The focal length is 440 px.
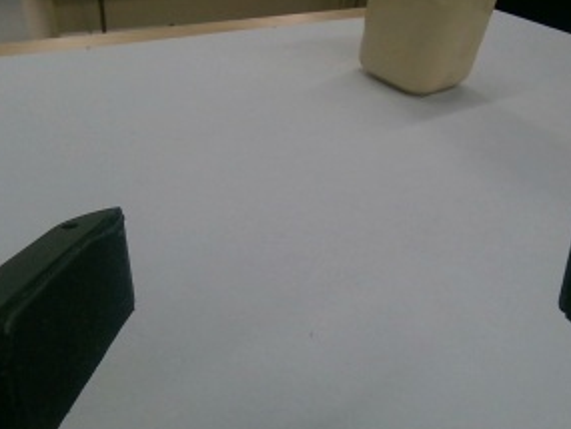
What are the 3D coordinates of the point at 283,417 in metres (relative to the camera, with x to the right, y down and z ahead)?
(-0.001, 0.070, 0.148)

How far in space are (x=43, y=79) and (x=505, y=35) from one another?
21.13 inches

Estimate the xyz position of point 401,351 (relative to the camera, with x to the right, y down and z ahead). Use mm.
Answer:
(46, 55, 171)

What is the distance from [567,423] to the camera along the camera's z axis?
0.152 m

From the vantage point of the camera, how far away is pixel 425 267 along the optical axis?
20.9cm

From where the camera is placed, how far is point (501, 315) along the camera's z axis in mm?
189

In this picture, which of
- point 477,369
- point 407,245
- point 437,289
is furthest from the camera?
point 407,245

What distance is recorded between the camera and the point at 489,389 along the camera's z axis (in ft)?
0.528

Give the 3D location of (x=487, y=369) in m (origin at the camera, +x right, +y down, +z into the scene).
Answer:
(0.080, 0.061, 0.167)

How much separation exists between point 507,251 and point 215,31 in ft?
1.417

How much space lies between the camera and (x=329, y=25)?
520mm

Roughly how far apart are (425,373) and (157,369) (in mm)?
101

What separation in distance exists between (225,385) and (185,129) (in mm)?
186

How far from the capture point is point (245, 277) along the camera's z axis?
19.5cm

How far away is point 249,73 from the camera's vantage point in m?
0.380

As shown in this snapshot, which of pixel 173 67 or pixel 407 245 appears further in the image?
pixel 173 67

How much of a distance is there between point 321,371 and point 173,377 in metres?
0.054

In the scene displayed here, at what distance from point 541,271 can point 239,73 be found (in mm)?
280

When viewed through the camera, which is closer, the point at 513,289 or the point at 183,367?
the point at 183,367

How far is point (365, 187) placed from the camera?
0.844 feet

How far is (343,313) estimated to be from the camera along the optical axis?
184mm

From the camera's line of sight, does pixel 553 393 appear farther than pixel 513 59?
No

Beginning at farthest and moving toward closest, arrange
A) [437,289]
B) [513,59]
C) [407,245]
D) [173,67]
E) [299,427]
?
[513,59] → [173,67] → [407,245] → [437,289] → [299,427]
